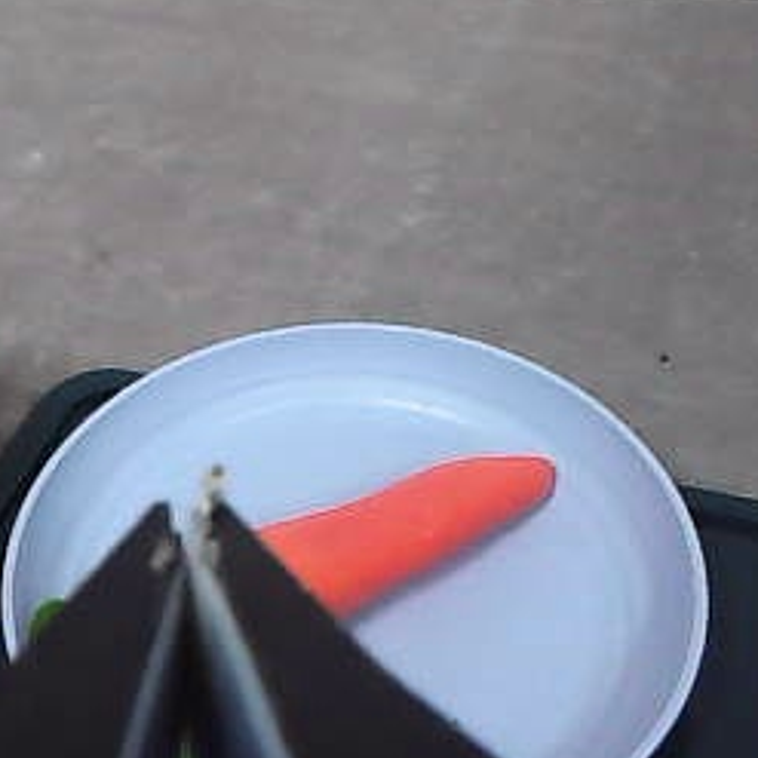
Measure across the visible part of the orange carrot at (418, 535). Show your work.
Real size ≈ 2.8 cm
Endpoints: (399, 480), (431, 570)
Size in pixels = √((431 - 399)² + (570 - 480)²) = 96 px
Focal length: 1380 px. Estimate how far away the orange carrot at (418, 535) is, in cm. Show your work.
Distance from the camera = focal length · real size / size in pixels = 1380 · 2.8 / 96 = 40.2 cm
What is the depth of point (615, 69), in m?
0.66
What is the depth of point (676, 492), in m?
0.40
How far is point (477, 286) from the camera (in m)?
0.54
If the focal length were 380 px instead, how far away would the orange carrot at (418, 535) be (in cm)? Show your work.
Distance from the camera = focal length · real size / size in pixels = 380 · 2.8 / 96 = 11.1 cm
